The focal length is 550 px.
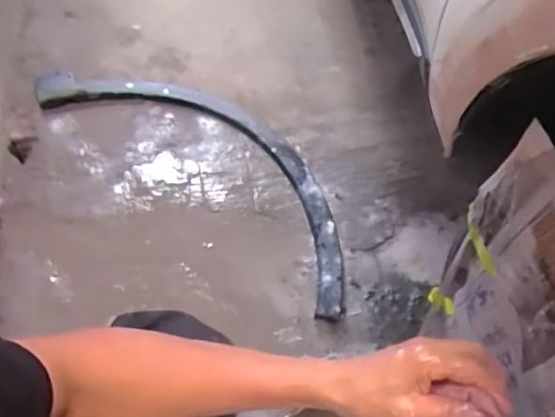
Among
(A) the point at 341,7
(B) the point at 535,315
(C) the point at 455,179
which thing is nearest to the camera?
(B) the point at 535,315

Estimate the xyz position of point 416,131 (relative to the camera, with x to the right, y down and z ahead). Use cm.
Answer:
(29.4, -16.3, 114.9)

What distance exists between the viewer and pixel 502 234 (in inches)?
21.69

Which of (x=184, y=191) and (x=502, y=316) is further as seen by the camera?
(x=184, y=191)

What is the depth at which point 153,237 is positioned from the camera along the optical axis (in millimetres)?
1013

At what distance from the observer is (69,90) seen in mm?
1173

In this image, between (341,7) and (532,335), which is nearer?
(532,335)

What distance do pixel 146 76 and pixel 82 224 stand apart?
40.3 cm

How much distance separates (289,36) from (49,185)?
61.3 centimetres

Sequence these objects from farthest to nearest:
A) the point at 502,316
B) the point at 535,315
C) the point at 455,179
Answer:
the point at 455,179, the point at 502,316, the point at 535,315

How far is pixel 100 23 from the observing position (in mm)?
1316

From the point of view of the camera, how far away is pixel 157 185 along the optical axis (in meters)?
1.076

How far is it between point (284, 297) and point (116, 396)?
0.526 meters

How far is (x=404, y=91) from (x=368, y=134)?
5.64 inches

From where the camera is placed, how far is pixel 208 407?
476 mm

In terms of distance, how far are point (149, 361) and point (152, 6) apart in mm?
1041

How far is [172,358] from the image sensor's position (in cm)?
46.7

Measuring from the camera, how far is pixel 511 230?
1.762 feet

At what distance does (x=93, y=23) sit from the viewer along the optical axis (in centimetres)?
131.6

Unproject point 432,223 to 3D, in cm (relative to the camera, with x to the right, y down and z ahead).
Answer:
(29.8, 2.8, 104.6)

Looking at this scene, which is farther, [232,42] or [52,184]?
[232,42]

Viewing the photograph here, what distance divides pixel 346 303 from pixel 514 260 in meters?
0.456

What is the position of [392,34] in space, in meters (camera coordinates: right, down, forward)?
(0.277, -0.420, 1.317)
